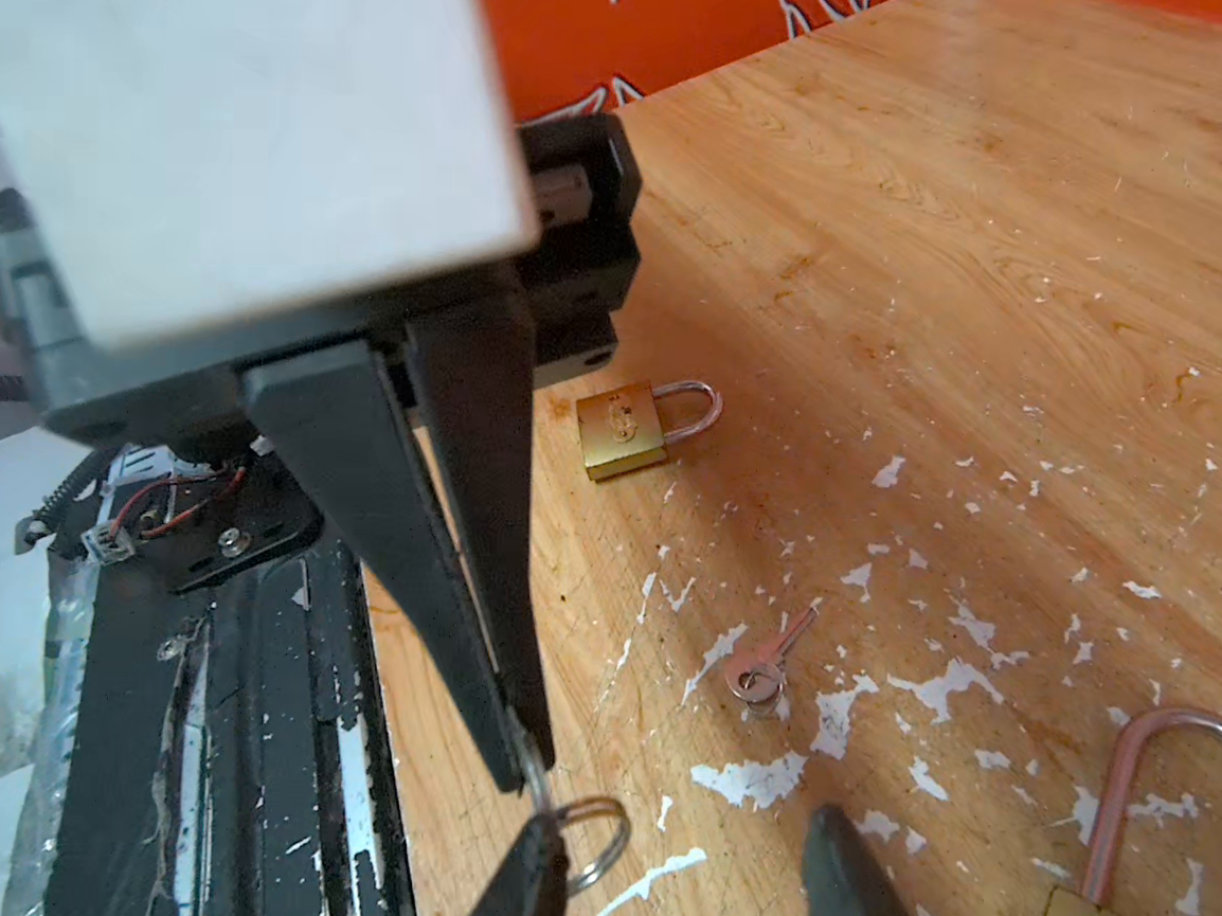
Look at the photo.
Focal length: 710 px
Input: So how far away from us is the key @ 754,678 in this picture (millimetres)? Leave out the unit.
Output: 262
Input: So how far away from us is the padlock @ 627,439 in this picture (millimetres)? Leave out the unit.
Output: 341
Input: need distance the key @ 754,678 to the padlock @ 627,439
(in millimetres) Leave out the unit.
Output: 126
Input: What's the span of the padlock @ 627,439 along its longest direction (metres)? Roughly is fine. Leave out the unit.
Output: 0.07
